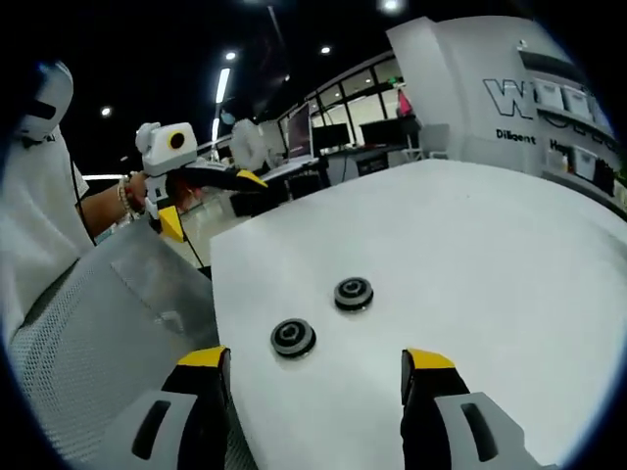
- The spot at pixel (458,134) is how far from the spot at pixel (393,83), in centimeters?
= 175.8
- The spot at pixel (440,294) is how far from the spot at pixel (355,305), in centimeters?
= 10.2
- The spot at pixel (218,140) is how far from the spot at pixel (347,273), in centimeters?
= 503.5
